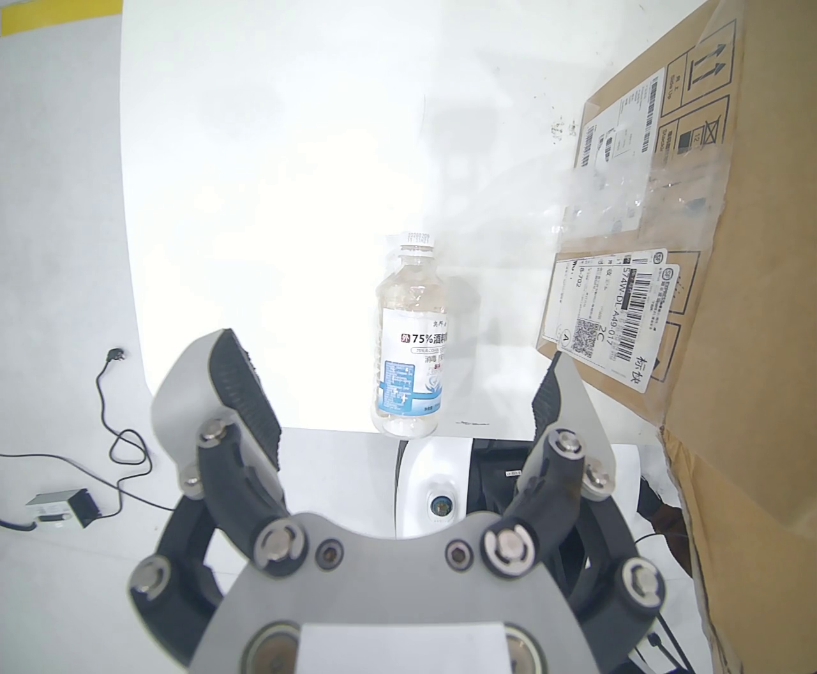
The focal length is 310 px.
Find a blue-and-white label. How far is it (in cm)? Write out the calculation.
Pixel: (412, 344)
Edge pixels: (408, 415), (415, 312)
Apparent span = sqrt((415 - 408)^2 + (415 - 312)^2) = 103 px
Actual span: about 8.8 cm
Distance from the camera = focal length * actual span / apparent span = 310 * 8.8 / 103 = 26.5 cm
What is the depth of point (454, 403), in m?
0.332
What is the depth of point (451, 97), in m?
0.261
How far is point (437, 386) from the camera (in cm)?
26.3
